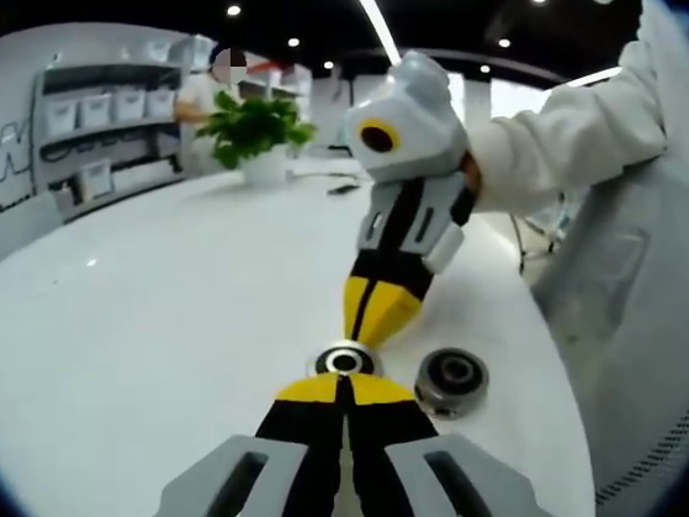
Input: What is the distance between the camera and pixel 144,343 in inches?
Output: 6.0 in
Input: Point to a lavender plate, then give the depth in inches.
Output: Not found
